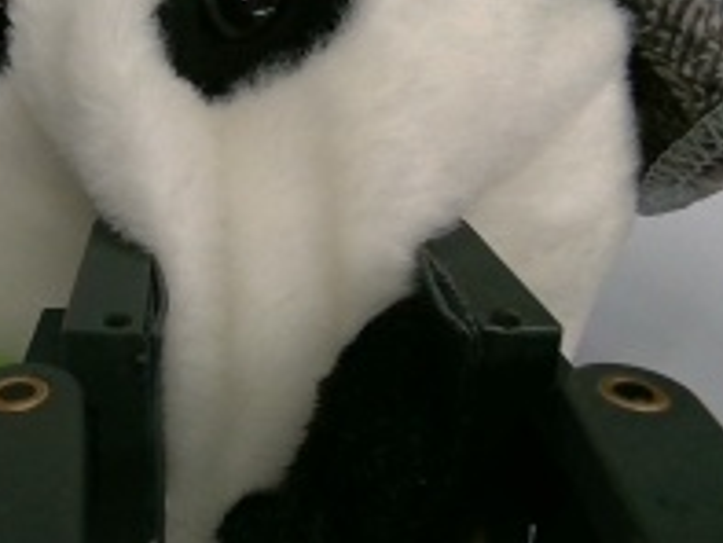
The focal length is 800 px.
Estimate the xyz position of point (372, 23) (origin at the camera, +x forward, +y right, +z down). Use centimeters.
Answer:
(10.7, 0.1, -3.3)

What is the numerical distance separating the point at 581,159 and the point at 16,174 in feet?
0.238

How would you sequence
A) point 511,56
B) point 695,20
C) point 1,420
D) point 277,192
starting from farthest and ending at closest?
point 695,20 > point 511,56 > point 277,192 > point 1,420

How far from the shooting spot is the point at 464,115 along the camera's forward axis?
0.316 ft

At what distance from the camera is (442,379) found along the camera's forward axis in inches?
3.28

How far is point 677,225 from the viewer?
36.6 centimetres

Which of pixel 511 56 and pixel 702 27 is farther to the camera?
pixel 702 27

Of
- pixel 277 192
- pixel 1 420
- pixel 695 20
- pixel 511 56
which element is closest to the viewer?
pixel 1 420

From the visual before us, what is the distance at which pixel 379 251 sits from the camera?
3.65 inches

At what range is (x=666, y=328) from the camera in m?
0.323

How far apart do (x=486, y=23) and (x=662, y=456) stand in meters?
0.071

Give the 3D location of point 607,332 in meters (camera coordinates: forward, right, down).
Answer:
(0.301, 0.083, 0.021)

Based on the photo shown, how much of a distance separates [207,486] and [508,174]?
2.07 inches

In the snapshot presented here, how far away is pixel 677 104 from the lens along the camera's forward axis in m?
0.133

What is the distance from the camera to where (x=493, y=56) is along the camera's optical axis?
0.115 meters

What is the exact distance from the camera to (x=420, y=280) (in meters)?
0.092

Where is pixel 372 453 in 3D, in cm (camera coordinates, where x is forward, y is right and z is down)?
(8.7, 0.1, 1.9)

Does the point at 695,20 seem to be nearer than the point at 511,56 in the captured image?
No

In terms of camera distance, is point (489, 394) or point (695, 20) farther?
point (695, 20)

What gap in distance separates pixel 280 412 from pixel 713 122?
3.49 inches

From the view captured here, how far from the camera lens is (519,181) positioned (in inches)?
4.15

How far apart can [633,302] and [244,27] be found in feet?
0.837

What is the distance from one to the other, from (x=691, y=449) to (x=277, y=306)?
4.2cm
